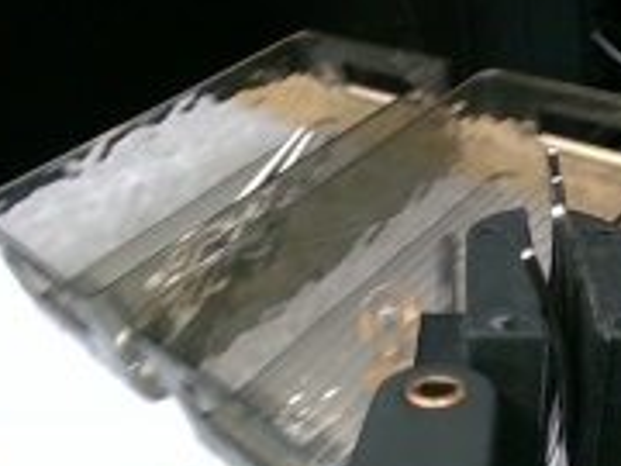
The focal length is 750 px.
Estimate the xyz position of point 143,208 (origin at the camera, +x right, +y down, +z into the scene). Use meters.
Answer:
(-0.111, -0.017, 0.550)

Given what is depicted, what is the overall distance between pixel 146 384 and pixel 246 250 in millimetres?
92

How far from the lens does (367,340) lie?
1.327ft

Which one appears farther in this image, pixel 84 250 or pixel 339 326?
pixel 84 250

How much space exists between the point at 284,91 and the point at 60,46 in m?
0.73

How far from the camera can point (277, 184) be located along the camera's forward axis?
0.42 m

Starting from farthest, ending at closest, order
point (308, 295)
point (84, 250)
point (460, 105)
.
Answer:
point (84, 250) > point (460, 105) > point (308, 295)

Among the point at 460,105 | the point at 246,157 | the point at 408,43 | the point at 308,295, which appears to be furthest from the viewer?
the point at 408,43

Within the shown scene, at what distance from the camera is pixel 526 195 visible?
466 millimetres

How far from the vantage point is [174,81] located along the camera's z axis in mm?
1379

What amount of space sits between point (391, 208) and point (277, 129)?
0.615 ft

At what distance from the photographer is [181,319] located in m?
0.37

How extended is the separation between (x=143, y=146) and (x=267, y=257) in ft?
0.60

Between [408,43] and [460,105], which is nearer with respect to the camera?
[460,105]

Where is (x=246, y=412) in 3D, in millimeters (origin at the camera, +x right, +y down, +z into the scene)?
(-22, 67, 293)

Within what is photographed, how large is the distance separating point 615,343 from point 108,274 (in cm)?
48.3

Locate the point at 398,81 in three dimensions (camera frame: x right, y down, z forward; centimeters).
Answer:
(6.2, -10.6, 52.0)

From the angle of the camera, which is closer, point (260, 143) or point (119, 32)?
point (260, 143)

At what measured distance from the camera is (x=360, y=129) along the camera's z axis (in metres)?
0.44

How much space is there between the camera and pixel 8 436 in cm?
43.0

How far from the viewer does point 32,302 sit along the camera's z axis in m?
0.52

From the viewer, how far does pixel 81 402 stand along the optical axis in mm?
435

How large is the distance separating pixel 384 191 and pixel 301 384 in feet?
0.39
